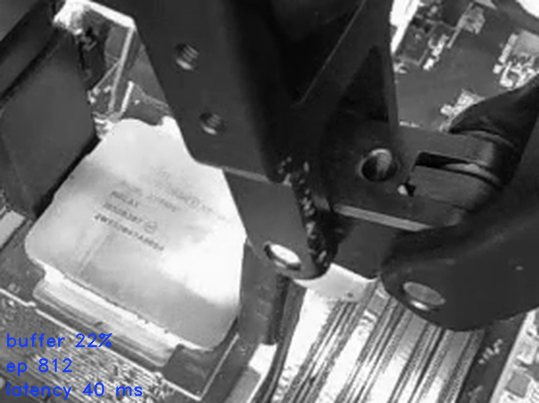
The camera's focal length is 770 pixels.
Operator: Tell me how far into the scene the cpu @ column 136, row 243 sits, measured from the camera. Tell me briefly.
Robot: About 0.148 m.
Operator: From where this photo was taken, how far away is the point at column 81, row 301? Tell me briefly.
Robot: 0.144 m or so.
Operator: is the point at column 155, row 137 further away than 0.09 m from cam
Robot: yes
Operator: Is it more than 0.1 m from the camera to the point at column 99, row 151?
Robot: yes
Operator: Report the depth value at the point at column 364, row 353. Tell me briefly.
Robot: Roughly 0.178 m from the viewpoint.
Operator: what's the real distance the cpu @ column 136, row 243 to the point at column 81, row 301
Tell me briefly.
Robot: Looks like 0.015 m.
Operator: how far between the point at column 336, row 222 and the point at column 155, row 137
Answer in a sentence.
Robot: It's about 0.061 m.
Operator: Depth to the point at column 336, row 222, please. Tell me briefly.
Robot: Maybe 0.115 m.
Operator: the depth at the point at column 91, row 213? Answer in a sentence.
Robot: I'd say 0.150 m.
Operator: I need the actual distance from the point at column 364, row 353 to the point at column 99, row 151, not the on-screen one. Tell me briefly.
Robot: Estimated: 0.076 m.
